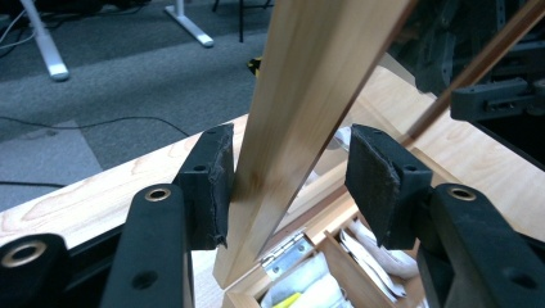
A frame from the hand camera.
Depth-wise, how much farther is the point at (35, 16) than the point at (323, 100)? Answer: It's 1.258 meters deeper.
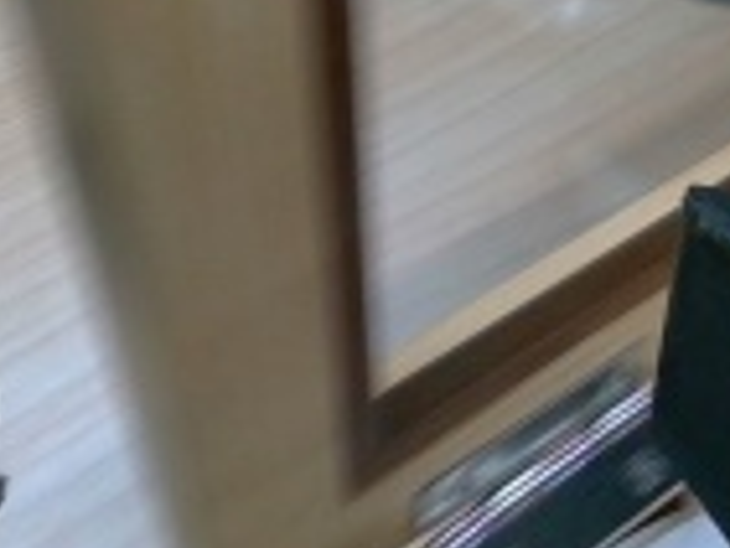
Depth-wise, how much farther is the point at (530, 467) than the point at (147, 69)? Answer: It's 0.059 meters deeper.
